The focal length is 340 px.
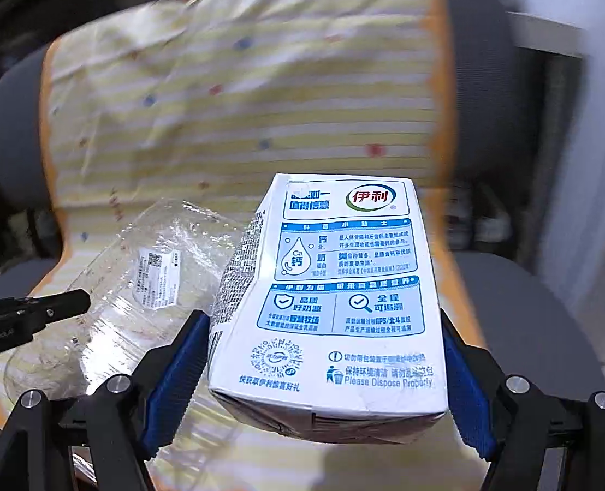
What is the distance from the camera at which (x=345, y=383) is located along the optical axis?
0.267 feet

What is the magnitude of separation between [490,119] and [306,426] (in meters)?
0.379

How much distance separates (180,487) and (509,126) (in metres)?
0.482

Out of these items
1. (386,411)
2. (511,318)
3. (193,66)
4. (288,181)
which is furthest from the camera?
(193,66)

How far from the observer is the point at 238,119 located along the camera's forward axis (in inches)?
14.51

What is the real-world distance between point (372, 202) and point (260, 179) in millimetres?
290

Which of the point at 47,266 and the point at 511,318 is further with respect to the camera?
the point at 47,266

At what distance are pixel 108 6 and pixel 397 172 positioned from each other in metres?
0.988

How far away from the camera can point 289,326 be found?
0.315ft

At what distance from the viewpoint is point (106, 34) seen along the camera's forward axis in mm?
359

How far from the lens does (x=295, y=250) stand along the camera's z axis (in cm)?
12.0

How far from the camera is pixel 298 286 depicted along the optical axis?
0.350ft

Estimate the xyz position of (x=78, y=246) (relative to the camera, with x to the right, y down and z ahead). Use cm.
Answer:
(-38.3, 0.7, 48.4)

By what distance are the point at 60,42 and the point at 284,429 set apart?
62.0 cm

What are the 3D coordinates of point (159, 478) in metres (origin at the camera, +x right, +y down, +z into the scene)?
(-0.102, 0.166, 0.181)

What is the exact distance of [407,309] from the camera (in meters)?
0.095

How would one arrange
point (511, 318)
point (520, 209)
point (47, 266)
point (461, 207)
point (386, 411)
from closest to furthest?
point (386, 411), point (511, 318), point (461, 207), point (47, 266), point (520, 209)

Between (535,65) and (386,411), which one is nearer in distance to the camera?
(386,411)

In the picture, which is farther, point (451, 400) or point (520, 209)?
point (520, 209)

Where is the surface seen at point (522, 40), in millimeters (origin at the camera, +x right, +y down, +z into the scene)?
(322, -298, 347)

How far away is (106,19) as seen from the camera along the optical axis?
0.359 metres

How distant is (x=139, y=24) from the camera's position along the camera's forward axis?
0.347 meters

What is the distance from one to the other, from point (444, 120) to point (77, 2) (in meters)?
1.117
